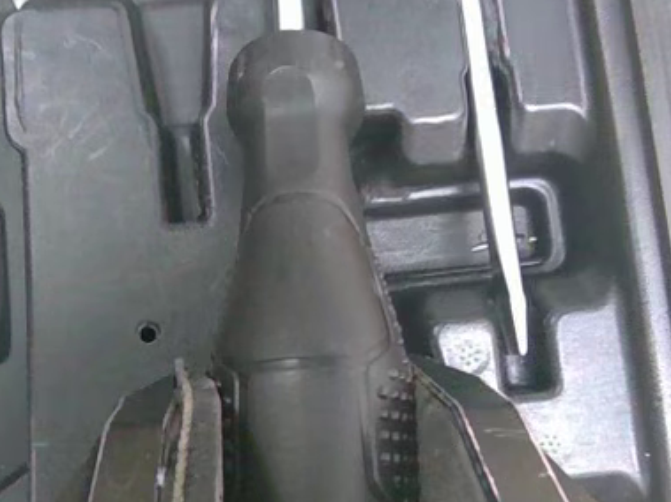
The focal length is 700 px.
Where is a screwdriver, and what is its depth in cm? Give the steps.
Pixel: (310, 359)
Edges: (229, 294), (385, 285)
Span in pixels = √((385 − 229)² + (294 − 285)²) = 156 px
True span ≈ 1.9 cm
Distance from the camera = focal length × true span ÷ span in pixels = 700 × 1.9 ÷ 156 = 8.5 cm
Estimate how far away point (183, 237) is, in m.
0.116
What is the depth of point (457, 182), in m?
0.120
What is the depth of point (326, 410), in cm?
7.9
